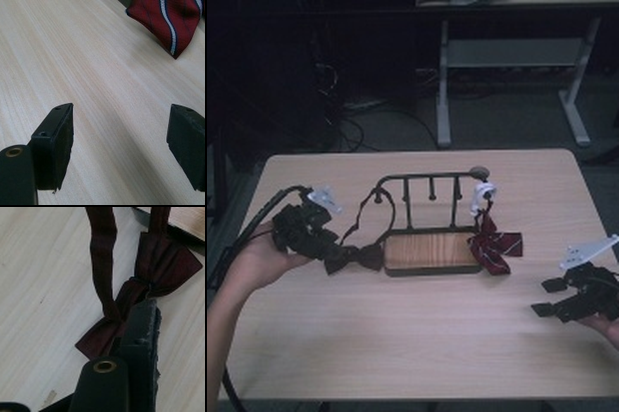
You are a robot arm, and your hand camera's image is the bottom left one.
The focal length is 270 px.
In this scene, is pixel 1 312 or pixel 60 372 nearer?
pixel 60 372

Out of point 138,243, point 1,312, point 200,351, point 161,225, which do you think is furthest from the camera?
point 1,312

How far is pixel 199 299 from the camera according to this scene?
0.220 meters

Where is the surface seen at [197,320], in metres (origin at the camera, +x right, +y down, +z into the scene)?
(0.079, 0.009, 0.217)

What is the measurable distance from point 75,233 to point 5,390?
0.151 metres

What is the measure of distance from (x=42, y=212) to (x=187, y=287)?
0.156 m

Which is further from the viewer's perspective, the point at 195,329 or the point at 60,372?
the point at 60,372

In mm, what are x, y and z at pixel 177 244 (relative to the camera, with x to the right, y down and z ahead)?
(63, -55, 221)

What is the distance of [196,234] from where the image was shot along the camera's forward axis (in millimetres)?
220

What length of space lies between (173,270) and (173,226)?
0.119 feet

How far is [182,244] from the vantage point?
222 millimetres

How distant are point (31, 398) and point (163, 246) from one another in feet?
0.556

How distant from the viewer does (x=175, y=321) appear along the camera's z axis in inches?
8.78

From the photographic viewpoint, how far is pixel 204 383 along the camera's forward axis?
208 mm

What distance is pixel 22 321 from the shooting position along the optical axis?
10.40 inches

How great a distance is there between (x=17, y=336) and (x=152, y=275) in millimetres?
132

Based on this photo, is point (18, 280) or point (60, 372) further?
point (18, 280)

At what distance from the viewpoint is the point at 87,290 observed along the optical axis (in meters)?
0.250

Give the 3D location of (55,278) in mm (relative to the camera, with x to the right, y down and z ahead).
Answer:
(-40, -28, 261)

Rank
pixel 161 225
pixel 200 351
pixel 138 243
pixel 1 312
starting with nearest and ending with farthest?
pixel 161 225 → pixel 200 351 → pixel 138 243 → pixel 1 312

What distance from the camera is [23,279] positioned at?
27.0 cm

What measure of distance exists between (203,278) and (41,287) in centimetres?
14.4

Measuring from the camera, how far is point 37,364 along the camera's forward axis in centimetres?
25.3
